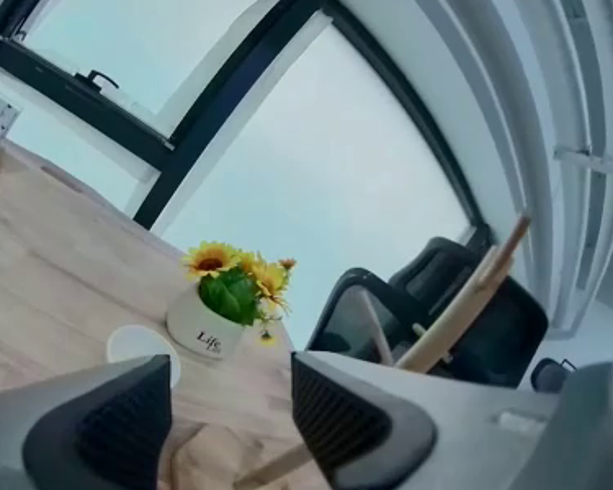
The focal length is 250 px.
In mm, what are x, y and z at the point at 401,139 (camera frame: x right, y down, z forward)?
(465, -482, 1139)

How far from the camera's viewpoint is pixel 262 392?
1.247ft

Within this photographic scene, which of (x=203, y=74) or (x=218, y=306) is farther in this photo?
(x=203, y=74)

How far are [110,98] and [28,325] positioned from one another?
32.33 inches

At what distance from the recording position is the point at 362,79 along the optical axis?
3.094ft

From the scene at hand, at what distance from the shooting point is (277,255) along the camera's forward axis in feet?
3.662

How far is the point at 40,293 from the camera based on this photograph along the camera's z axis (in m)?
0.178

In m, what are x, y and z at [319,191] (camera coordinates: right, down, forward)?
(0.060, -0.226, 1.068)

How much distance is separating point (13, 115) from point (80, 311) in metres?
0.370

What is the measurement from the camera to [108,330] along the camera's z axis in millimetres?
234

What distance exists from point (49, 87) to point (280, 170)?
0.909 m

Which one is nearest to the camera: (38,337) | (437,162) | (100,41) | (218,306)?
(38,337)

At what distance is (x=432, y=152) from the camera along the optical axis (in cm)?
124.8

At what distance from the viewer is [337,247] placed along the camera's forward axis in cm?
123.6

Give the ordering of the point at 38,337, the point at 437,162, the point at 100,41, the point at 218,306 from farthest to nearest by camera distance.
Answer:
the point at 437,162 → the point at 100,41 → the point at 218,306 → the point at 38,337

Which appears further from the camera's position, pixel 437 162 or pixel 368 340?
pixel 437 162

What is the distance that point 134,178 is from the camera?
27.68 inches

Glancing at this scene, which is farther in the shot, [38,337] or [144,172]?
[144,172]

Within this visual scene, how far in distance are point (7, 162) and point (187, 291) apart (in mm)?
475

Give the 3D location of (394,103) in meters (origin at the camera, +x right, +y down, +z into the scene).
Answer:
(0.429, -0.620, 1.051)

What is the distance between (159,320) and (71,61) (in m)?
0.941

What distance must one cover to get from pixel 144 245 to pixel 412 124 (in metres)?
1.243

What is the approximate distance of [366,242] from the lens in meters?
1.301
